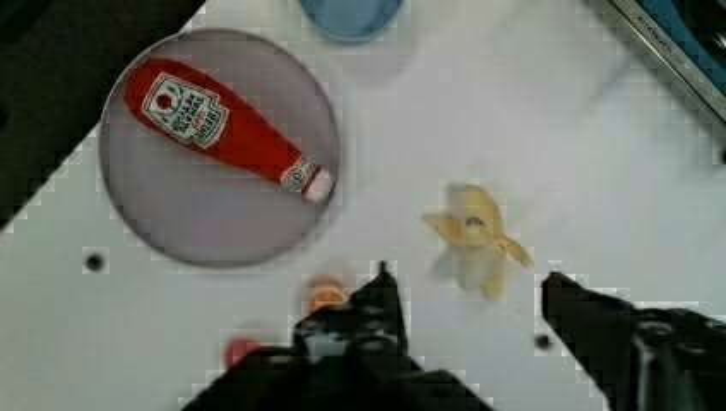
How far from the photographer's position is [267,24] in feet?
1.848

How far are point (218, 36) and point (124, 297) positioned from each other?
0.289 meters

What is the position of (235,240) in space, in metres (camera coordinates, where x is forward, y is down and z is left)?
(0.556, 0.041, 0.142)

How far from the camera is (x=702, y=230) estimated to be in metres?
0.555

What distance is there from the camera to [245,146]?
514mm

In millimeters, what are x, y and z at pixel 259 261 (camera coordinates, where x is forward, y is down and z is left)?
(555, 63, 117)

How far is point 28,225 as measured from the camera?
0.561m

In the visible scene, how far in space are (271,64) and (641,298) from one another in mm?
459

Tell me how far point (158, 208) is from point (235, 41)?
0.191 metres

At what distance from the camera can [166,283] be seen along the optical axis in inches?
21.98

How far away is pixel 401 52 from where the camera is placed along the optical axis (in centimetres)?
56.5

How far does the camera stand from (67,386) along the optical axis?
55.5 cm

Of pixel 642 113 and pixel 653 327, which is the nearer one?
pixel 653 327

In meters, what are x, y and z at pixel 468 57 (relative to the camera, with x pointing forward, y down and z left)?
(0.562, -0.153, -0.104)

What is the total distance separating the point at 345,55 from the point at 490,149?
0.606ft

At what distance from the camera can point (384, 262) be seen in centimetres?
55.6

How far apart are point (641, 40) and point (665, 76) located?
0.157 ft

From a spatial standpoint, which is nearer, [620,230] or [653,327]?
[653,327]

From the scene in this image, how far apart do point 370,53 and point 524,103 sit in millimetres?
172

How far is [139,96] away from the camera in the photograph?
50.8 cm
